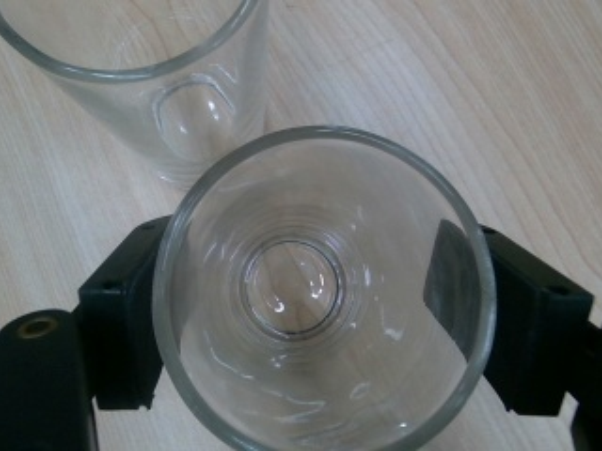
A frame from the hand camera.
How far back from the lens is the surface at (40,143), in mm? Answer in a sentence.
The surface at (40,143) sits 183 mm from the camera.

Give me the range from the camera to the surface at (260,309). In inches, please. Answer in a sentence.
In this image, the depth of the surface at (260,309) is roughly 6.8 in.

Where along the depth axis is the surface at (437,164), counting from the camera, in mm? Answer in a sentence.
The distance from the camera to the surface at (437,164) is 198 mm.

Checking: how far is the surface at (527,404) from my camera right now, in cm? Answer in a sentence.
In camera coordinates, the surface at (527,404) has a depth of 7.8 cm.

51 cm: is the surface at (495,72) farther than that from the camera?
no

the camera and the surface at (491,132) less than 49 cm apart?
yes

